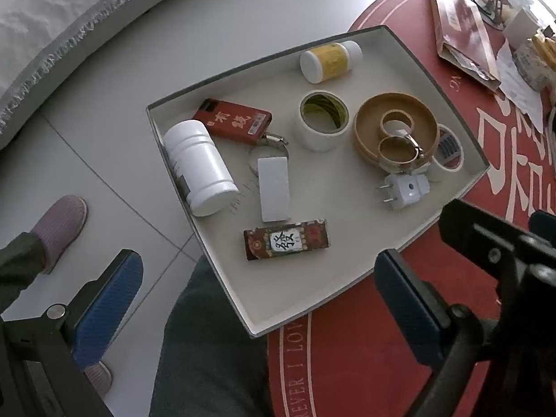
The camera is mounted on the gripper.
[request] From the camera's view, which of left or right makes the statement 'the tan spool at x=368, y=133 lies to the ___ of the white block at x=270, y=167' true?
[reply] right
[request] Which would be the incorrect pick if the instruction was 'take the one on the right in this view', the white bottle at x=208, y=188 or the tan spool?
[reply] the white bottle
